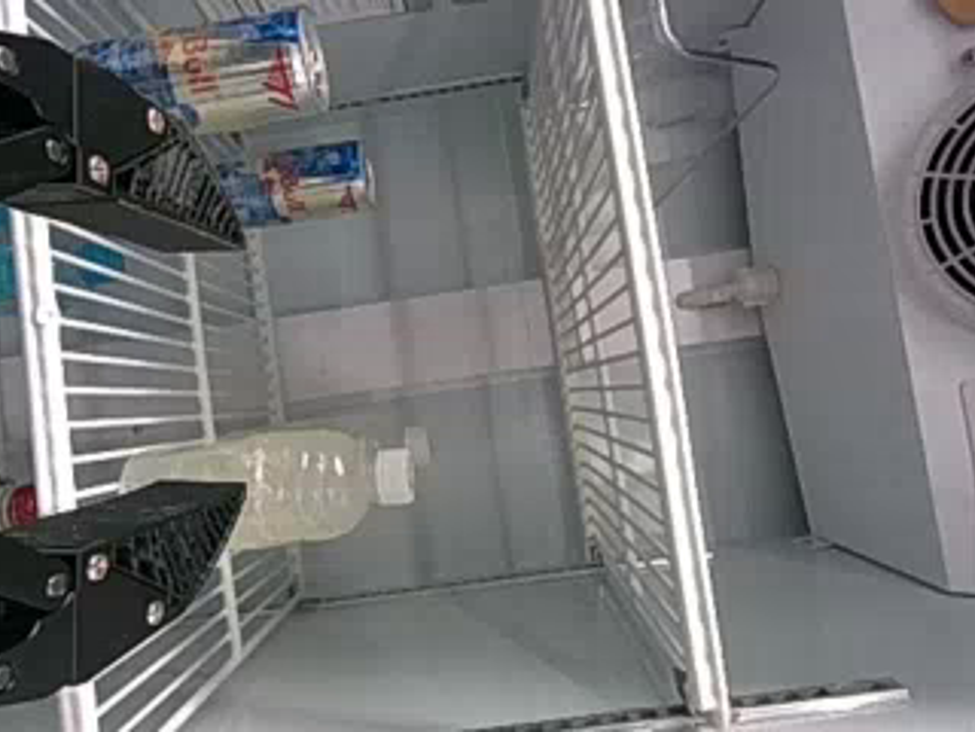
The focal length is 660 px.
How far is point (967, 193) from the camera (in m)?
0.396
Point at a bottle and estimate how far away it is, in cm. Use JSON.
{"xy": [318, 474], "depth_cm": 35.3}
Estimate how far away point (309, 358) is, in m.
0.637
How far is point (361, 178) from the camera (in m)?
0.481
